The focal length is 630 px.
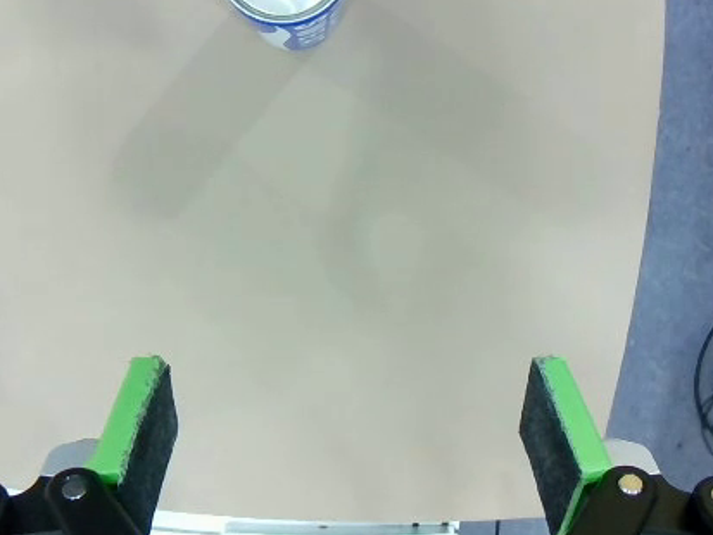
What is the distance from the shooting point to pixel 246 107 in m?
0.36

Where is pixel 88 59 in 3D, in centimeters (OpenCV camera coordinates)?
(-16.4, -12.5, 34.5)

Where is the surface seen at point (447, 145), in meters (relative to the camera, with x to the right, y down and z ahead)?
(0.055, -0.073, 0.372)

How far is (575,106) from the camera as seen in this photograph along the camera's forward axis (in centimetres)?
37.0

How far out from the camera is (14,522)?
0.290 ft

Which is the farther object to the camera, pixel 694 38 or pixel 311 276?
pixel 694 38

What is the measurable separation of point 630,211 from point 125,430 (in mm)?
366

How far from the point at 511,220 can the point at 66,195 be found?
28.2 cm

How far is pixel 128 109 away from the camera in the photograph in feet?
1.16

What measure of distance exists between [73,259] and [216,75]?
0.15 m

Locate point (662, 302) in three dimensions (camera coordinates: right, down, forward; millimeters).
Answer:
(745, 95, 1414)

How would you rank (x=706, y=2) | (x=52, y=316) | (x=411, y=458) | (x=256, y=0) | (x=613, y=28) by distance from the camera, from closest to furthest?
(x=256, y=0) < (x=613, y=28) < (x=52, y=316) < (x=411, y=458) < (x=706, y=2)

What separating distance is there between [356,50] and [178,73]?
0.351 ft

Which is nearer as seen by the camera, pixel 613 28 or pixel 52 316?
pixel 613 28

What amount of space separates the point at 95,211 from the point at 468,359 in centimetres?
26.0

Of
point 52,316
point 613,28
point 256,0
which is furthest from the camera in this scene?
point 52,316

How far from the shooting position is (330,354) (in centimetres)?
40.5

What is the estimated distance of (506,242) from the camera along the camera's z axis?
0.39 meters

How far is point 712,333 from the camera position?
1.44m

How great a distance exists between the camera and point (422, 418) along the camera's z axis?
1.384ft

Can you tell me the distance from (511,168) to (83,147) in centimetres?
26.6

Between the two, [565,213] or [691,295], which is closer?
[565,213]

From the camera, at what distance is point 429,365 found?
41.1 centimetres
